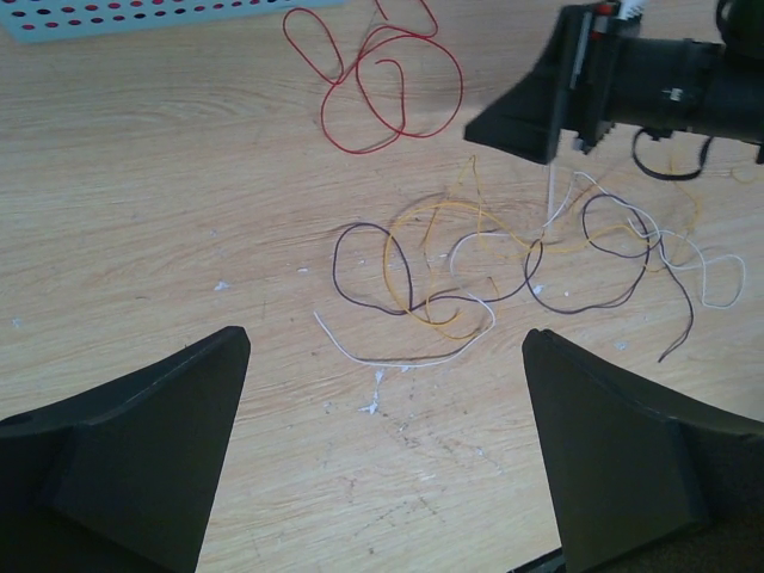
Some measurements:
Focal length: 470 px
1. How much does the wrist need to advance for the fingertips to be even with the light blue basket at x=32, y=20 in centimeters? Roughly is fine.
About 27 centimetres.
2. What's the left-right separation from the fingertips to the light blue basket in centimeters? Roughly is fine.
24 centimetres left.
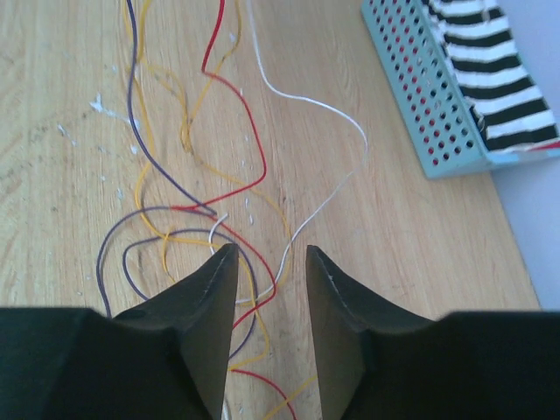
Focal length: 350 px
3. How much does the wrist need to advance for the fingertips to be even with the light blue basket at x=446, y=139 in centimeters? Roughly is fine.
About 24 centimetres.
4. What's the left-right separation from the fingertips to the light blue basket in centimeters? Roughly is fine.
20 centimetres right.
